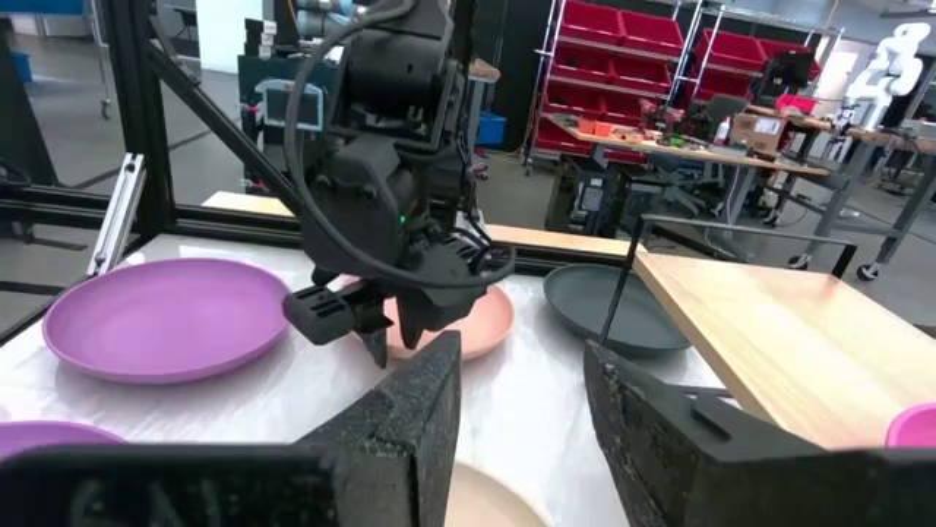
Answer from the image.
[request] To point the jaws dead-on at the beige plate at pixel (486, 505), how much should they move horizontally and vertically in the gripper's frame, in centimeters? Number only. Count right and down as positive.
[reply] -0.1, 19.8
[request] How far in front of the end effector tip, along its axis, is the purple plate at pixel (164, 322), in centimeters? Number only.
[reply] 29.8
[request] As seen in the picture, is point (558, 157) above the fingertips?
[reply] yes
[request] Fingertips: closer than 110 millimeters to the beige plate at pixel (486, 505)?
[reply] no
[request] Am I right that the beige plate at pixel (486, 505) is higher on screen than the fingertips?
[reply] no
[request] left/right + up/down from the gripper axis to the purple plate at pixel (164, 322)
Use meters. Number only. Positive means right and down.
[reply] -0.299, 0.149
